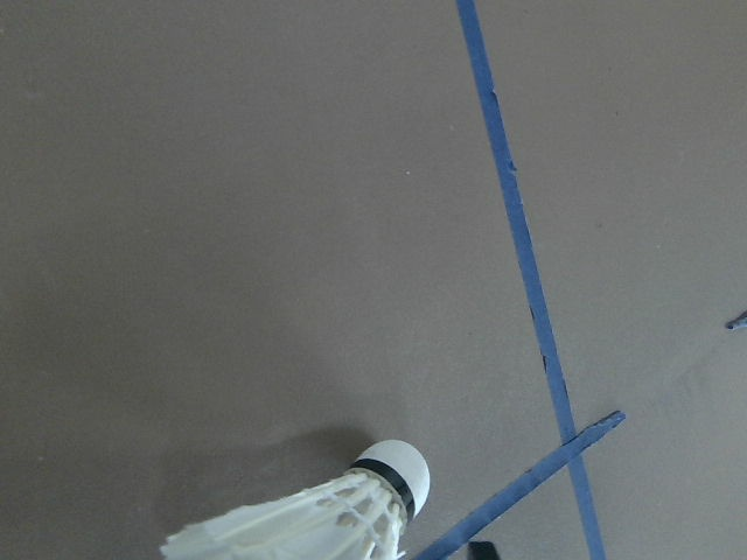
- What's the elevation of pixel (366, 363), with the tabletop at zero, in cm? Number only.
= 0.0
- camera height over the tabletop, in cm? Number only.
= 17.7
